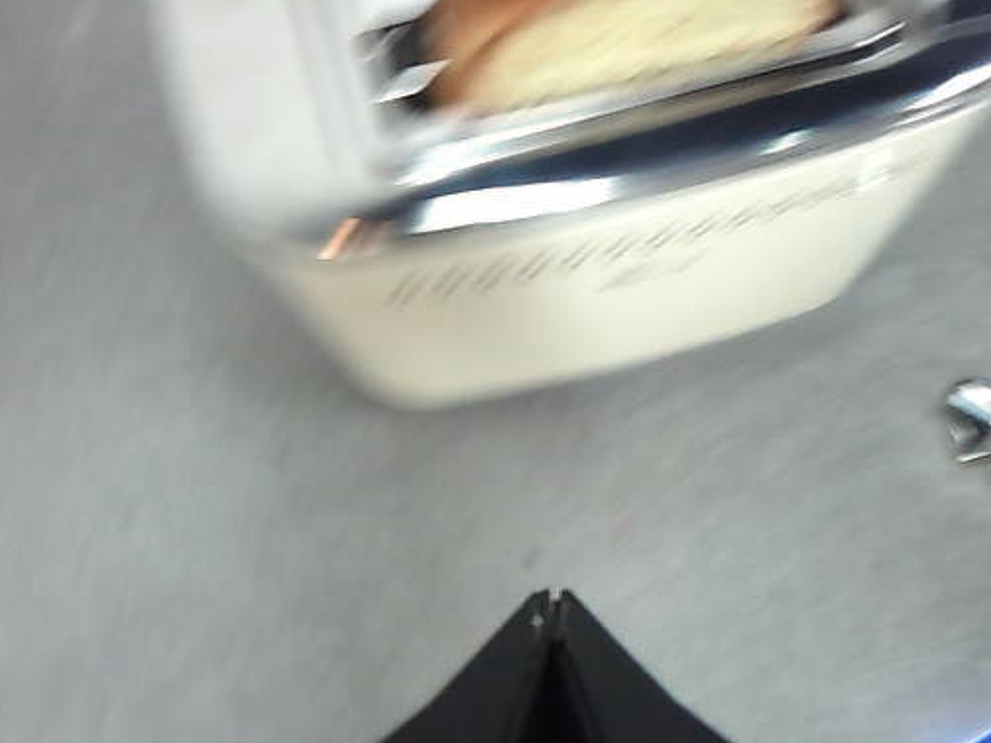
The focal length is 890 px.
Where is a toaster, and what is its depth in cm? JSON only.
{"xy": [465, 256], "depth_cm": 25.3}
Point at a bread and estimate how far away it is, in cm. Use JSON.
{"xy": [525, 36], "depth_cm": 22.0}
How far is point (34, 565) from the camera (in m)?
0.399
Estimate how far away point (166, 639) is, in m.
0.391
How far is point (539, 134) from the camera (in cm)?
23.8
